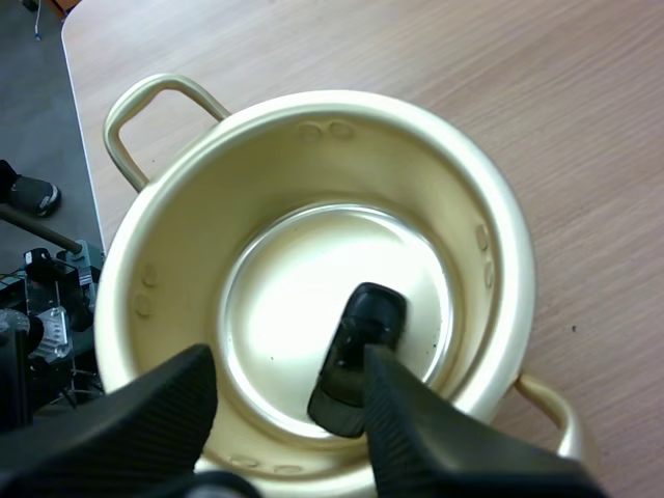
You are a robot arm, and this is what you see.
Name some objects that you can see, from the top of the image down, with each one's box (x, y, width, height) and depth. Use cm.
gold metal pot: [95, 75, 496, 422], 22.4 cm
black plastic object: [307, 282, 100, 156], 17.7 cm

